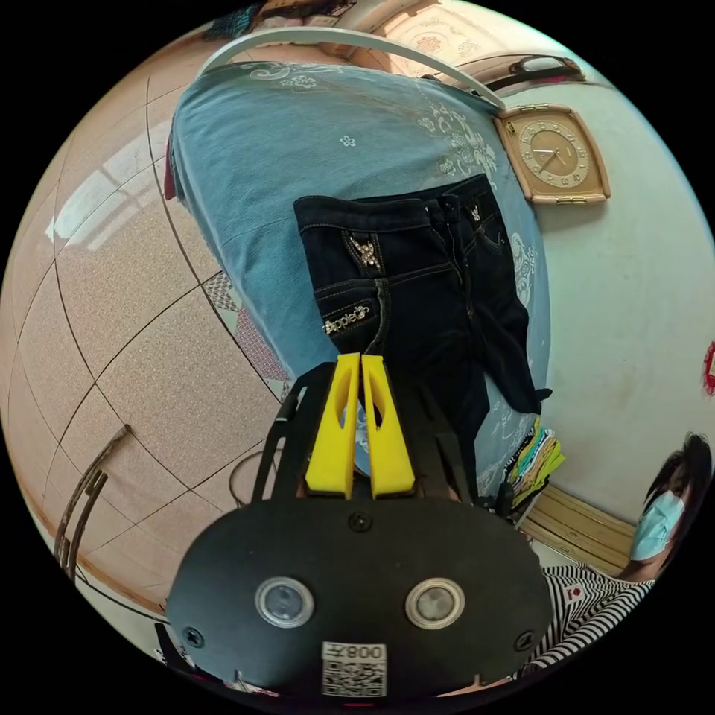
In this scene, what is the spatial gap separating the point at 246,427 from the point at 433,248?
118.1 cm

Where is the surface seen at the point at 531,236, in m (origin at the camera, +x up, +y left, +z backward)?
(0.561, -0.757, -0.636)

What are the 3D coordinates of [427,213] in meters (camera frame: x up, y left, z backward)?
(0.285, -0.128, -0.327)

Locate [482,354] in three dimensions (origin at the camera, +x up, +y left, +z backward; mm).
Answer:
(23, -341, -530)

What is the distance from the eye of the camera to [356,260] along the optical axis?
11.72 inches

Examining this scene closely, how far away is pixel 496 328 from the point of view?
0.520 meters

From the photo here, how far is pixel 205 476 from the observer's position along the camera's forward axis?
0.961 metres

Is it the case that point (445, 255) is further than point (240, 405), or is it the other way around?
point (240, 405)

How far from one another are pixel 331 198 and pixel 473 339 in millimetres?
439

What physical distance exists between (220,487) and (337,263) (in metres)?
1.465

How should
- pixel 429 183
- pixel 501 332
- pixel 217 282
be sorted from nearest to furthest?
pixel 429 183, pixel 501 332, pixel 217 282

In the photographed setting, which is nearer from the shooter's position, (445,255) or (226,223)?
(226,223)

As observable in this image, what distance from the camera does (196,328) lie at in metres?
0.807

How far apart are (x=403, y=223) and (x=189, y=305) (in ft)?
3.233

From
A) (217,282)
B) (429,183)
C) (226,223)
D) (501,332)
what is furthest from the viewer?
(217,282)

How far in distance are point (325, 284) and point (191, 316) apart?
35.44 inches

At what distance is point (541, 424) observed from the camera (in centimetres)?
124.5

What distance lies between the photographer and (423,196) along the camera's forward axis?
33.2 cm

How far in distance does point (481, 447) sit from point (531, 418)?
71.6 centimetres

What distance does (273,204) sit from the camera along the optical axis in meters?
0.235

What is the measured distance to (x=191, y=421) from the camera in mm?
887

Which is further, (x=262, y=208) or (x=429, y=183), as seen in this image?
(x=429, y=183)

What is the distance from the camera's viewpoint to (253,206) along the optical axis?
8.85 inches
